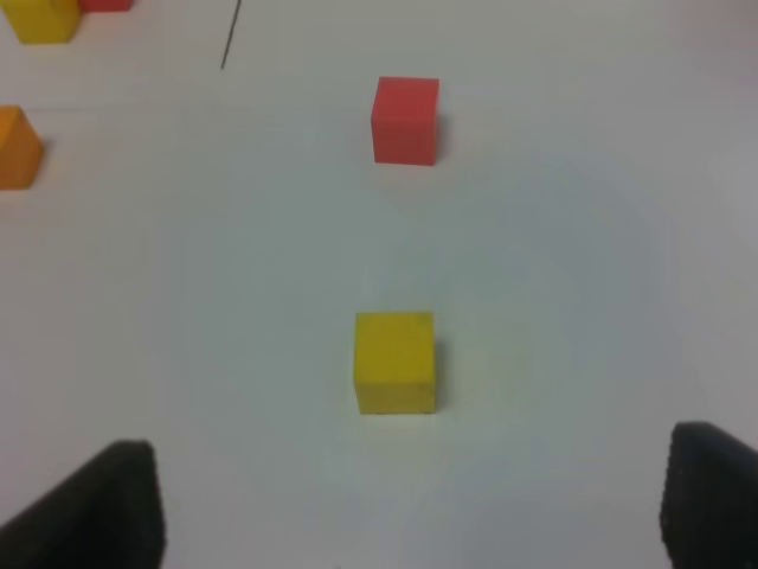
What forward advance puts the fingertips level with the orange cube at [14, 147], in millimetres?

378 mm.

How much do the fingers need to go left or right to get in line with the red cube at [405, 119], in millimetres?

My estimate is 24 mm to the right.

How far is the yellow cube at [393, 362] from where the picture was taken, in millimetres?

It's about 352 mm away.

